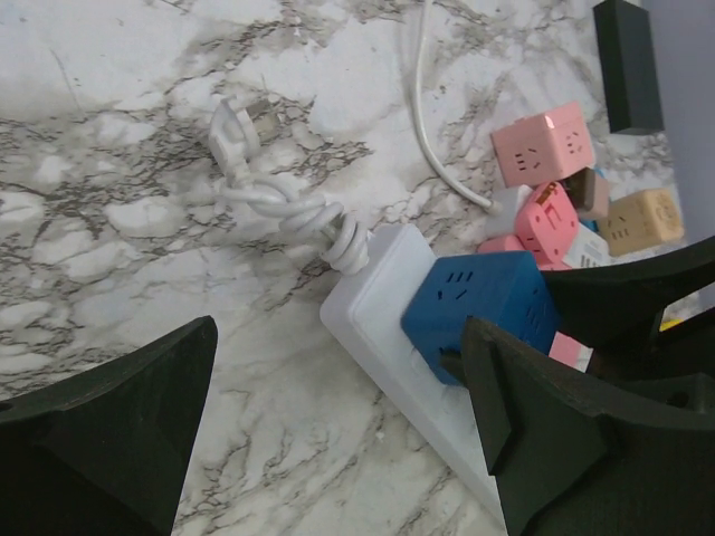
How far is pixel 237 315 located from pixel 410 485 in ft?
0.619

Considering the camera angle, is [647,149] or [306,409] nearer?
[306,409]

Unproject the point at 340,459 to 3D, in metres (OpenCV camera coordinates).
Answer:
(-0.014, 0.128, 0.299)

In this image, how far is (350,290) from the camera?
237mm

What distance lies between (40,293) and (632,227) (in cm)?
49.5

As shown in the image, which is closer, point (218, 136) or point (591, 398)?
point (591, 398)

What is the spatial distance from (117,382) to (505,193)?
14.45 inches

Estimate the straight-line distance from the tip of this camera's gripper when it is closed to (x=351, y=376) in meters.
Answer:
0.168

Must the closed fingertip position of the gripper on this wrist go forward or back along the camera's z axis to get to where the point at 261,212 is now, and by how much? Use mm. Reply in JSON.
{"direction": "forward", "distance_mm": 83}

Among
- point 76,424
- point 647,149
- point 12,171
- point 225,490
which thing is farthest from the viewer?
point 647,149

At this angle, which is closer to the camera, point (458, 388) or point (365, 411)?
point (458, 388)

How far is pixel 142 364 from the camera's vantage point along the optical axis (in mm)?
99

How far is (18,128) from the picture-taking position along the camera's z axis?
210 mm

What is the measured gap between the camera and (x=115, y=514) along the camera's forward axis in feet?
0.284

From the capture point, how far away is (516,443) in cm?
10.2

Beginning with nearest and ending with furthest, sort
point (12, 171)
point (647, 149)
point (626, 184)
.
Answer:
point (12, 171), point (626, 184), point (647, 149)

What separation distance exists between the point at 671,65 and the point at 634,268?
58.6cm

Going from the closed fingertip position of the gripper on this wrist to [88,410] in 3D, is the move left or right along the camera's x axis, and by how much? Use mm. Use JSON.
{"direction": "left", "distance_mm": 42}

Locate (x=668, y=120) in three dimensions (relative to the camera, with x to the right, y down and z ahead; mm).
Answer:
(461, -230, 650)

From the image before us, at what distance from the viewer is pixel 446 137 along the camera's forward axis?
14.86 inches

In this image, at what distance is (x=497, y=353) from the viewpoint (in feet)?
0.377

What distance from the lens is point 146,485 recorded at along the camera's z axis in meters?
0.099

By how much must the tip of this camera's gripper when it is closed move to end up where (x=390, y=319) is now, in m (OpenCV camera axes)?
(0.023, 0.007, 0.094)

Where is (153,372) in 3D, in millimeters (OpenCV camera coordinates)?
(-49, 23, 102)

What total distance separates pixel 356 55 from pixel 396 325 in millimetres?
212

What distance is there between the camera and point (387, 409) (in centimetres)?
32.4

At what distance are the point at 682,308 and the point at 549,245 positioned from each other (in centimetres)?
41.1
